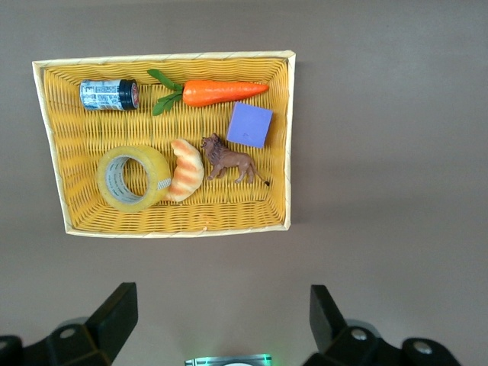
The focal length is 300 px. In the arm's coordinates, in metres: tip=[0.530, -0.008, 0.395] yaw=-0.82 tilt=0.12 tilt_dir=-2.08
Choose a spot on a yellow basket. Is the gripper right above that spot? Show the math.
Yellow basket: pixel (224, 207)
Where the gripper would land: (229, 167)
Offset right in the picture ≈ -0.011 m
Offset up in the picture ≈ -0.073 m
Picture right, in the arm's axes = (cos(yaw), sin(yaw)) = (cos(-0.82), sin(-0.82)) = (0.682, -0.731)
Picture up, in the arm's axes = (-sin(yaw), cos(yaw)) = (0.731, 0.682)
Move = offset right · picture right + offset up · picture up = -0.011 · (0.682, -0.731) + (-0.073) · (0.731, 0.682) = (-0.061, -0.042) m
Goal = tip + move = (0.530, -0.008) + (-0.061, -0.042) = (0.469, -0.050) m
Distance to move = √((-0.061)² + (-0.042)²) = 0.074 m
Lined up (within 0.02 m)? 0.074 ≥ 0.02, so no
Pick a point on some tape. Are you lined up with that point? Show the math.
Tape: pixel (116, 192)
Where the gripper would land: (229, 167)
Offset right in the picture ≈ -0.193 m
Offset up in the picture ≈ -0.031 m
Picture right, in the arm's axes = (cos(yaw), sin(yaw)) = (cos(-0.82), sin(-0.82)) = (0.682, -0.731)
Picture up, in the arm's axes = (-sin(yaw), cos(yaw)) = (0.731, 0.682)
Move = offset right · picture right + offset up · picture up = -0.193 · (0.682, -0.731) + (-0.031) · (0.731, 0.682) = (-0.154, 0.120) m
Goal = tip + move = (0.530, -0.008) + (-0.154, 0.120) = (0.376, 0.112) m
Distance to move = √((-0.154)² + 0.120²) = 0.195 m
Lined up (within 0.02 m)? 0.195 ≥ 0.02, so no
